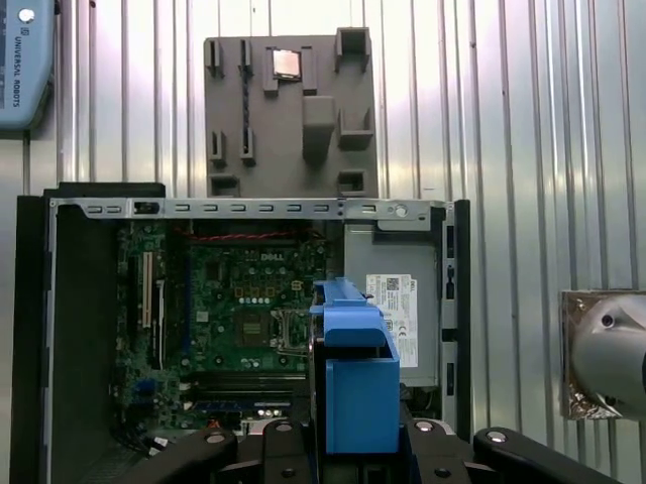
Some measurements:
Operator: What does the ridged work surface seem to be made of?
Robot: Metal, likely aluminium
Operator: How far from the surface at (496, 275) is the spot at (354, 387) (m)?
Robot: ~0.442 m
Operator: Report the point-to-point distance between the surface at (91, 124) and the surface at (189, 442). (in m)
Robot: ~0.502 m
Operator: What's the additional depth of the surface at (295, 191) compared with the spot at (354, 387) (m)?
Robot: ~0.376 m
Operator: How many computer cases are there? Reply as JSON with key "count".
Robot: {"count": 1}
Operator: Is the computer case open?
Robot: Yes, the computer case is open.
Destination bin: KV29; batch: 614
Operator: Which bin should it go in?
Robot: Bin KV29
